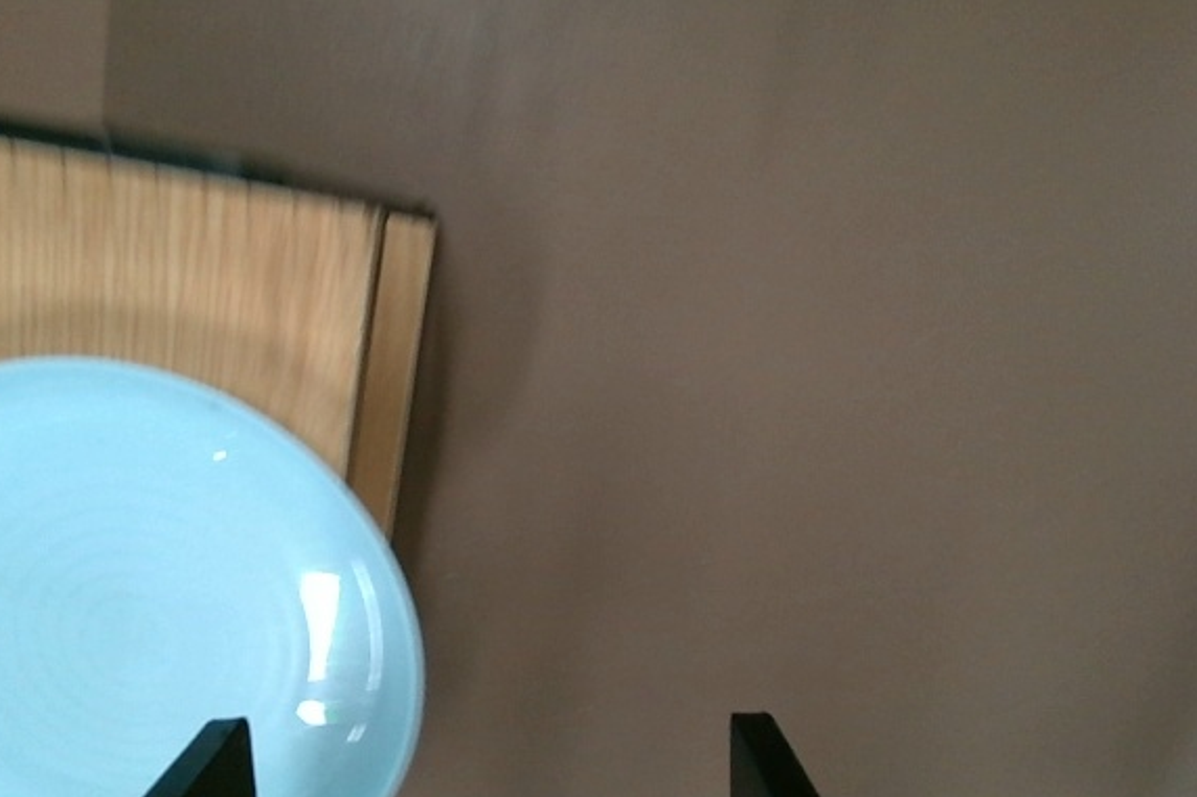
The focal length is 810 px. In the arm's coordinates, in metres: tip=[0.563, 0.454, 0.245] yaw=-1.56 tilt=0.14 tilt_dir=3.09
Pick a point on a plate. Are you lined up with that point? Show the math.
Plate: at (118, 561)
Going straight down, the gripper lands at: (522, 426)
Offset right in the image ≈ -0.117 m
Offset up in the image ≈ 0.002 m
Image right, in the arm's axes = (cos(yaw), sin(yaw)) = (cos(-1.56), sin(-1.56)) = (0.011, -1.000)
Image up, in the arm's axes = (-sin(yaw), cos(yaw)) = (1.000, 0.011)
Move = offset right × image right + offset up × image up = -0.117 × (0.011, -1.000) + 0.002 × (1.000, 0.011) = (0.001, 0.117) m
Goal = tip + move = (0.563, 0.454) + (0.001, 0.117) = (0.564, 0.571) m
Distance to move = √(0.001² + 0.117²) = 0.117 m
Lined up (within 0.02 m)? 0.117 ≥ 0.02, so no
